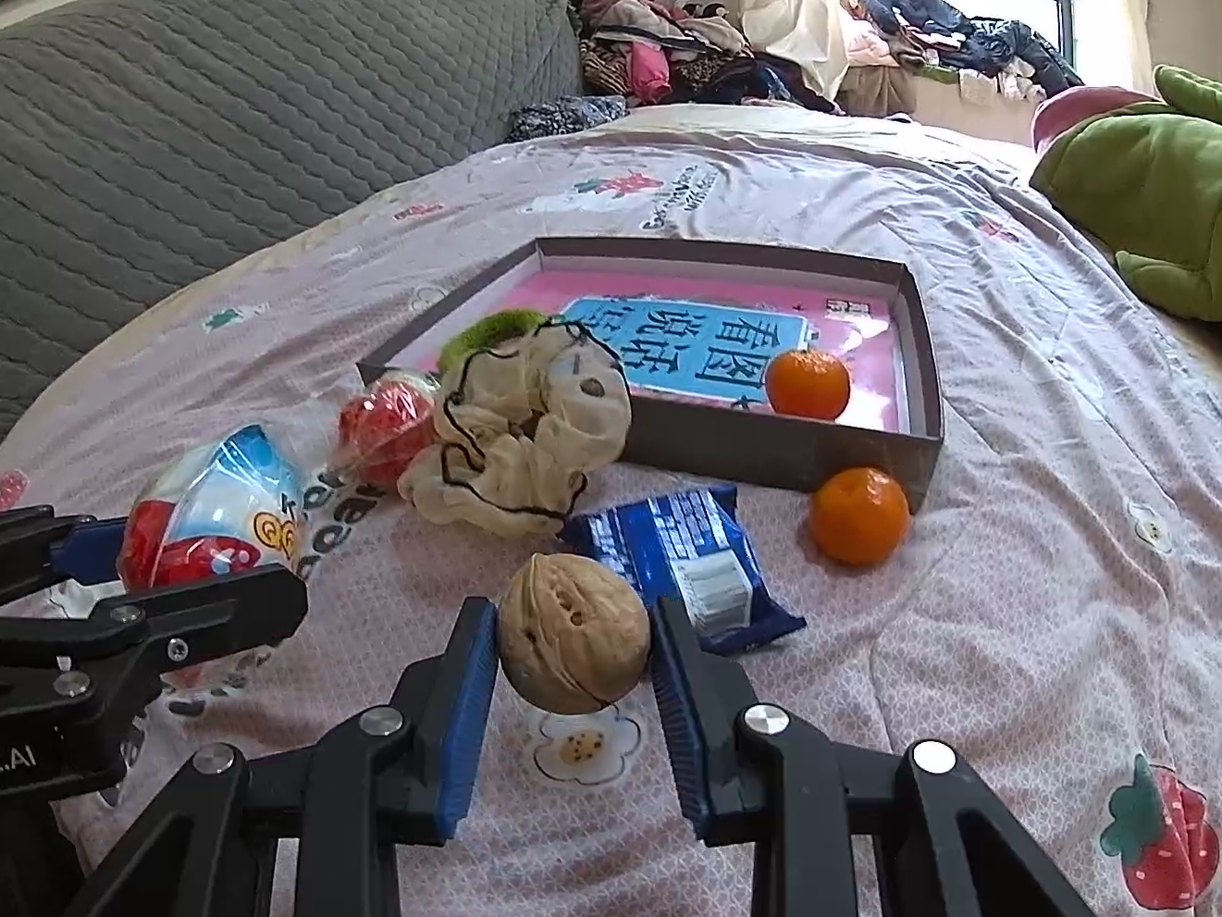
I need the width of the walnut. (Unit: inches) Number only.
1.2
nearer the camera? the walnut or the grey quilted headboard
walnut
